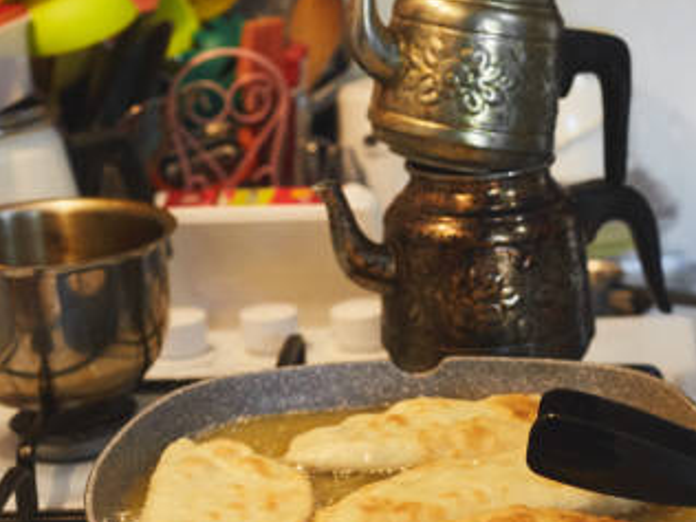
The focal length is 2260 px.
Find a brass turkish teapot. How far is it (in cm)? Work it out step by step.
Pixel: (487, 261)
Endpoints: (342, 269), (659, 252)
Apparent span = sqrt((659 - 342)**2 + (269 - 252)**2) = 317 px
True span ~ 17.5 cm
Depth = focal length * true span / apparent span = 2260 * 17.5 / 317 = 124.8 cm
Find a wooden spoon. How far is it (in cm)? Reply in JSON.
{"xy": [318, 27], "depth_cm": 167.0}
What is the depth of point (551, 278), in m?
1.247
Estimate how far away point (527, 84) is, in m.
1.216
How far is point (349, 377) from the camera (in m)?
1.206
